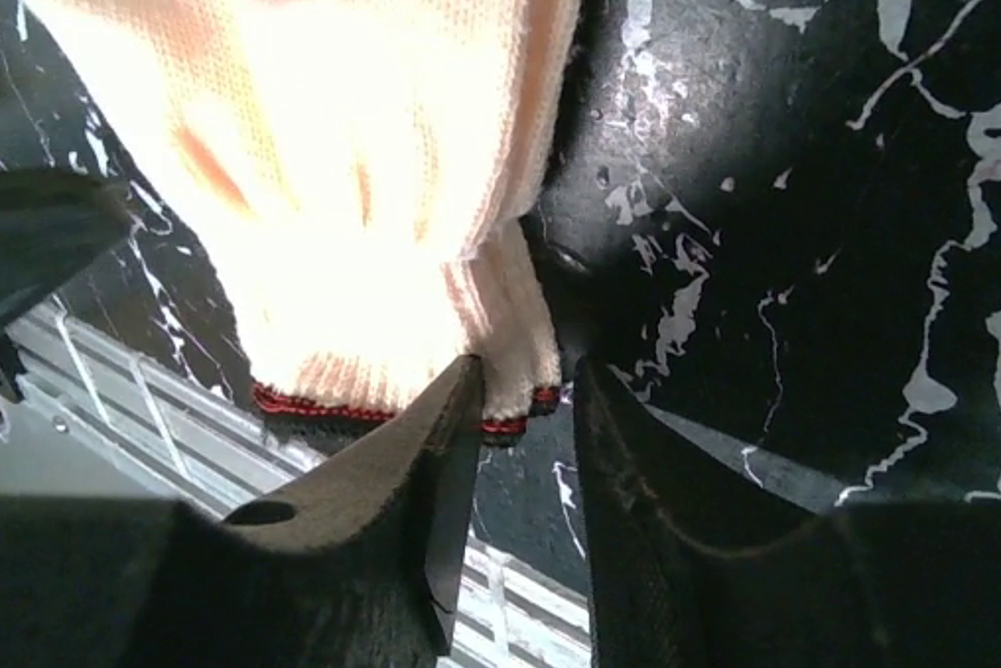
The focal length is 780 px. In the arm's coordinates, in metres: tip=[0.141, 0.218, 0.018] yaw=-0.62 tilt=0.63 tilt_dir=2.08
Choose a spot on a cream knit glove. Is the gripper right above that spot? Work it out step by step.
Cream knit glove: at (339, 115)
Spot straight below the gripper: (528, 372)
Offset right in the image ≈ -0.025 m
Offset up in the image ≈ 0.052 m
Image right, in the arm's axes = (cos(yaw), sin(yaw)) = (cos(-0.62), sin(-0.62)) = (0.814, -0.581)
Image up, in the arm's axes = (-sin(yaw), cos(yaw)) = (0.581, 0.814)
Move = offset right × image right + offset up × image up = -0.025 × (0.814, -0.581) + 0.052 × (0.581, 0.814) = (0.010, 0.057) m
Goal = tip + move = (0.141, 0.218) + (0.010, 0.057) = (0.151, 0.275) m
Distance to move = √(0.010² + 0.057²) = 0.058 m
Lined up (within 0.02 m)? 0.058 ≥ 0.02, so no
